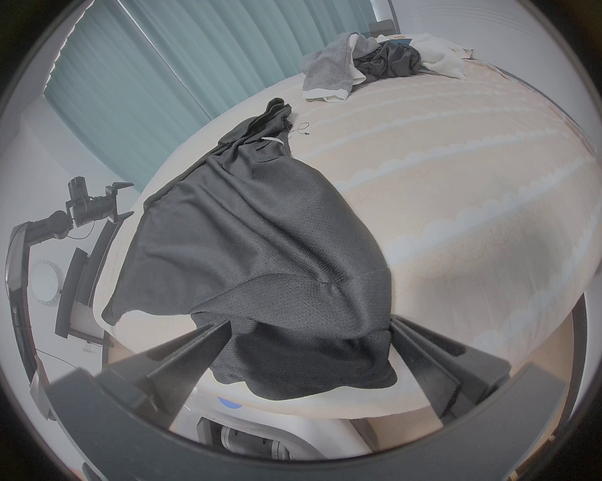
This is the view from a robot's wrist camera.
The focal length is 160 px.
**Question:** Is the surface at (354,134) in front of the surface at (250,129), as seen from the camera?
1: No 2: Yes
**Answer:** 2

**Question:** Depth estimate for the surface at (340,224), please.
1: 10cm 2: 22cm 3: 5cm 4: 47cm
**Answer:** 1

**Question:** Find the distance between the surface at (346,93) and the camera.
1: 24cm 2: 6cm 3: 50cm 4: 12cm
**Answer:** 1

**Question:** I wonder if the surface at (401,235) is further away from the camera than the surface at (378,166).
1: No 2: Yes
**Answer:** 1

**Question:** Check whether the distance from the camera to the surface at (336,177) is below 7cm.
1: Yes 2: No
**Answer:** 2

